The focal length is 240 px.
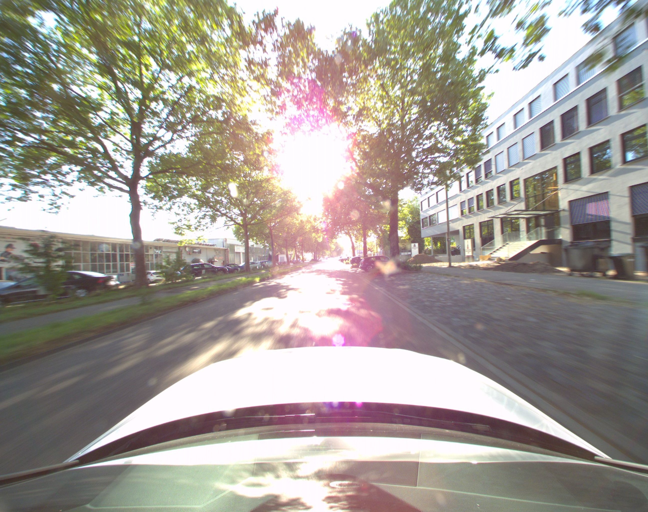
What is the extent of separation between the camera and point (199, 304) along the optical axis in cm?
932

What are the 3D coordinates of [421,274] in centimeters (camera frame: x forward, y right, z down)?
(1544, 591, 122)

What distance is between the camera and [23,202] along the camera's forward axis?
38.9ft

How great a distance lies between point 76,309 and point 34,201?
841 cm

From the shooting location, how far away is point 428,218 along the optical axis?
43.7 m

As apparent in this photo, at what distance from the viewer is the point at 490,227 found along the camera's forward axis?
29.2m

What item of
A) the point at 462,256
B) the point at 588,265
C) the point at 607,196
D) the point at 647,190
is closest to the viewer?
the point at 588,265

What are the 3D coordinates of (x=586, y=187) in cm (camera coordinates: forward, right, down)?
(1683, 1791, -459)

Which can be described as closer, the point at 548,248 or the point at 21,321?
the point at 21,321

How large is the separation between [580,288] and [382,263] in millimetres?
12605

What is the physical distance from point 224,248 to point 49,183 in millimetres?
45773

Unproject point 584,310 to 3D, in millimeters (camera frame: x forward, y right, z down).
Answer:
(5209, 5504, 1187)

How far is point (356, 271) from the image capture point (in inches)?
908

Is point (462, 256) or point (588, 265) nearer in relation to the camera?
point (588, 265)

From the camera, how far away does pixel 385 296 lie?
29.1ft

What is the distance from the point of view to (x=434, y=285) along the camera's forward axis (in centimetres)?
1003

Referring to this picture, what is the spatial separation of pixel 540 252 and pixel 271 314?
23.7 m

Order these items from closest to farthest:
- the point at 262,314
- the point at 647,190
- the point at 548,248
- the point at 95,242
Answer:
1. the point at 262,314
2. the point at 647,190
3. the point at 548,248
4. the point at 95,242

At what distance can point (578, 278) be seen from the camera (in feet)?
28.2

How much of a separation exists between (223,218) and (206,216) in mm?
3989

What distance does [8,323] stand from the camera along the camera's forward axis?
6.54 meters

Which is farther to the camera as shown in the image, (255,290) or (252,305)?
(255,290)

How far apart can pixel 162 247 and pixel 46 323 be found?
33856 millimetres
